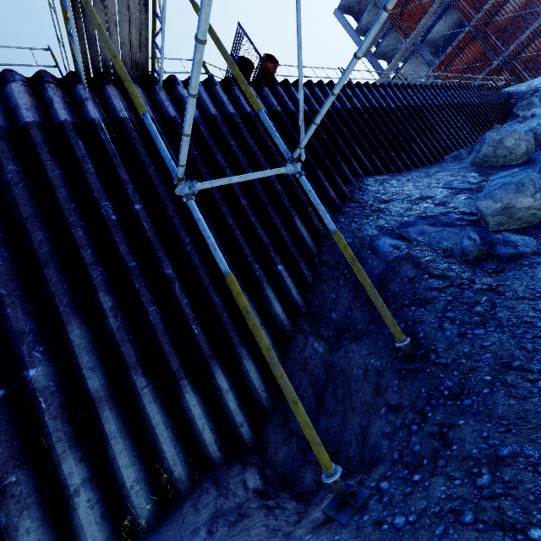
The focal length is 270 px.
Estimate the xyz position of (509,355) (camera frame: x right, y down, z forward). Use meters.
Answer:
(2.10, 0.75, 2.38)

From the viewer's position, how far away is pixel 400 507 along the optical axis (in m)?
1.85

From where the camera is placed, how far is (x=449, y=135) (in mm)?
11180

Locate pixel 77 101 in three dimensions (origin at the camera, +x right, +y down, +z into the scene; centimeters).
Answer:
(-372, -325, 521)

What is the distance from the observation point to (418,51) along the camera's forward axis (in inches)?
1099

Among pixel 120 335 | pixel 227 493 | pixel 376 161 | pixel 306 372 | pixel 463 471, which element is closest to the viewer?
pixel 463 471

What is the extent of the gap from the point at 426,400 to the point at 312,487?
5.57 ft

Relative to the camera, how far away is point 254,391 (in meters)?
4.37

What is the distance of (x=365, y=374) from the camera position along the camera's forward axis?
11.4 feet

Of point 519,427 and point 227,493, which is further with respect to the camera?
point 227,493

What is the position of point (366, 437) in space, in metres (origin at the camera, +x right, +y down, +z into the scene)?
(1.04, 1.81, 2.93)

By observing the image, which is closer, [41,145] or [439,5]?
[41,145]

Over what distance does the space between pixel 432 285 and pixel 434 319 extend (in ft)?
2.34

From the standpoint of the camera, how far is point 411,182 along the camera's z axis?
689 centimetres

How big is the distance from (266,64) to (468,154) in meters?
7.18

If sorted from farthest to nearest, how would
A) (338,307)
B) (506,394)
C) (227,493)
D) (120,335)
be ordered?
(338,307), (120,335), (227,493), (506,394)

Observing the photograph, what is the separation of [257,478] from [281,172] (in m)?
3.90

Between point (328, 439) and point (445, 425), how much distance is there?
67.5 inches

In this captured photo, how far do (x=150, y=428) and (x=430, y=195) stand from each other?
6861 millimetres

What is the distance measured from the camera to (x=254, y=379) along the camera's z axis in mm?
4406

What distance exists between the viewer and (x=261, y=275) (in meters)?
5.19

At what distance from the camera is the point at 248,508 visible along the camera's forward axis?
2.99 metres
